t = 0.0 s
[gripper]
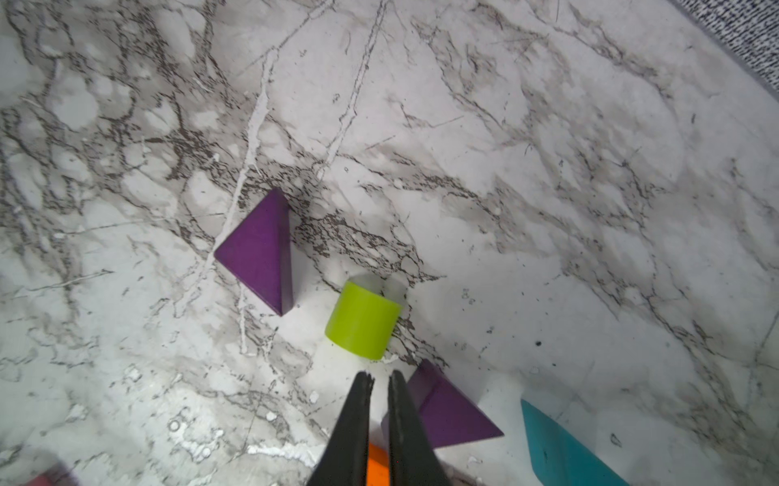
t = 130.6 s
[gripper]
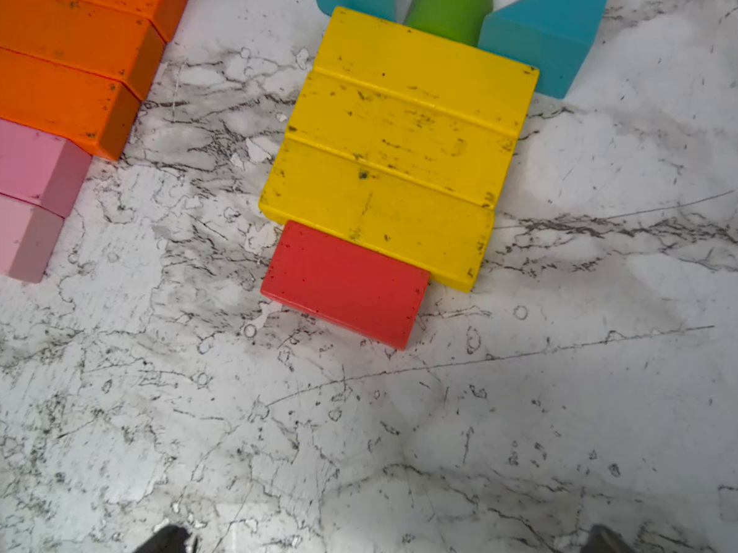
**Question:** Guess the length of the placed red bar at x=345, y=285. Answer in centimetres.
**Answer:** It's 6.0 cm long.

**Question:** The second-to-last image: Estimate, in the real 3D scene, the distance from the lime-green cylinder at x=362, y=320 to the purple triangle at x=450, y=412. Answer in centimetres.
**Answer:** Just about 5.8 cm.

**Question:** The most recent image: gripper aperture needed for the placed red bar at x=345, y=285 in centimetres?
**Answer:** 3.0 cm, roughly.

